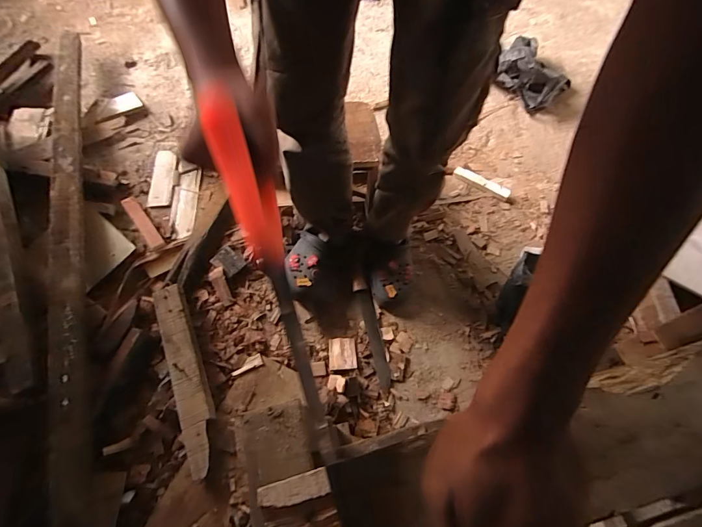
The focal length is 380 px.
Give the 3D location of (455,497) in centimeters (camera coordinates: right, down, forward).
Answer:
(6.0, 13.3, 21.8)

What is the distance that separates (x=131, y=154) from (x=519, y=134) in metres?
1.22

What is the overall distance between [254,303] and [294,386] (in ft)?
0.77

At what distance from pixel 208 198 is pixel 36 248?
1.323 ft

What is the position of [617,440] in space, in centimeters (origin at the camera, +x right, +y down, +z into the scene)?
(17.8, 11.8, 25.7)

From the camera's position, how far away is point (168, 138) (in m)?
1.20

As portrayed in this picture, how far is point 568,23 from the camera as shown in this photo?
62.12 inches

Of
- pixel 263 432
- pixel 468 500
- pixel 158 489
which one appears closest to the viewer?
pixel 468 500

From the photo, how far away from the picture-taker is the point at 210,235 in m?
0.97

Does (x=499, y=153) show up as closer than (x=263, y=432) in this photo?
No

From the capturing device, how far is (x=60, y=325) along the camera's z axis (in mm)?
766

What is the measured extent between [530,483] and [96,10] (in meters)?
2.10

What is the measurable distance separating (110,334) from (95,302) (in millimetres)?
85

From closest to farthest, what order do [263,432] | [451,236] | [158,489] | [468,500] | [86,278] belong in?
[468,500] < [263,432] < [158,489] < [86,278] < [451,236]

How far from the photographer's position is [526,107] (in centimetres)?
131.3

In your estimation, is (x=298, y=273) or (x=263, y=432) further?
(x=298, y=273)

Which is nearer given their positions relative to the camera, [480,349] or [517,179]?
[480,349]

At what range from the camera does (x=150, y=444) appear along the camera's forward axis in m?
0.79

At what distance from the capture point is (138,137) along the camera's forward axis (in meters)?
1.19

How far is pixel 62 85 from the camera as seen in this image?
115.6 centimetres

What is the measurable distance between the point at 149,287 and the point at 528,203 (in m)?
1.03

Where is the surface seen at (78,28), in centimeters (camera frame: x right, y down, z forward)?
(-104.9, -90.5, 147.0)

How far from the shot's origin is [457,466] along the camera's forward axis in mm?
227
